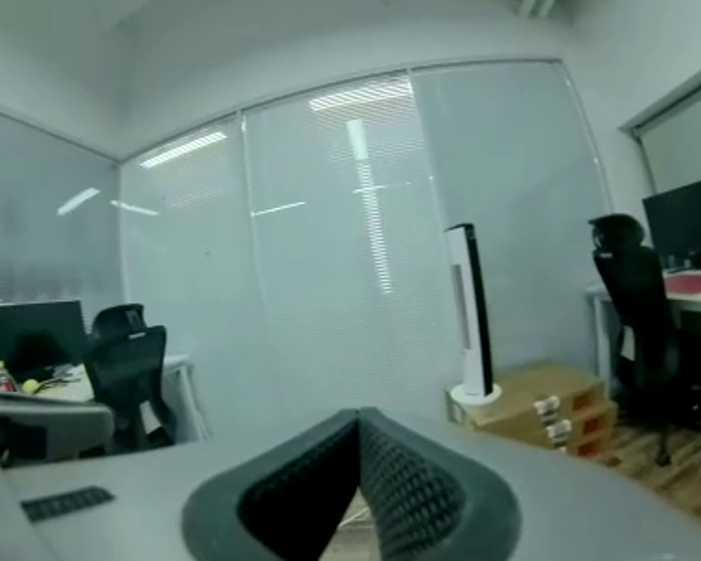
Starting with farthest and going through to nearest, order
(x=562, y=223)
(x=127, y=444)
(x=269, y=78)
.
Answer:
(x=269, y=78) → (x=562, y=223) → (x=127, y=444)

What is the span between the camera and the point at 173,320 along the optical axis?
5.948 feet

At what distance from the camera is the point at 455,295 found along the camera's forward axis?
1.42 m

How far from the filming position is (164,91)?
69.84 inches

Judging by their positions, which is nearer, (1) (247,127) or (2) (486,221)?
(2) (486,221)

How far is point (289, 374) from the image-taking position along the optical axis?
1.70m

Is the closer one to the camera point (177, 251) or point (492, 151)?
point (492, 151)

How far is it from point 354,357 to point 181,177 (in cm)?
178.3

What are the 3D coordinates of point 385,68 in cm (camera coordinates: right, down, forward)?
(22.8, -142.2, 157.5)

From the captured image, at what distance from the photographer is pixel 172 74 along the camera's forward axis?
5.762 feet

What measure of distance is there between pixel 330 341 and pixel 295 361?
26.7 centimetres

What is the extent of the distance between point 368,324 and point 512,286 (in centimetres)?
90.4

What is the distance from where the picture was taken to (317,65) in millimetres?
1638

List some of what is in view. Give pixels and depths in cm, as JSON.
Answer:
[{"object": "tall white tower fan", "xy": [471, 317], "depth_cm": 123.8}]

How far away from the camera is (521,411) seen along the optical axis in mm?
1019

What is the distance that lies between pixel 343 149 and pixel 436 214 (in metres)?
0.71

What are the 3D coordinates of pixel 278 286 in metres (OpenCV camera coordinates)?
(-0.451, 0.036, 1.710)

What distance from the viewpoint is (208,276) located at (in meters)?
1.78
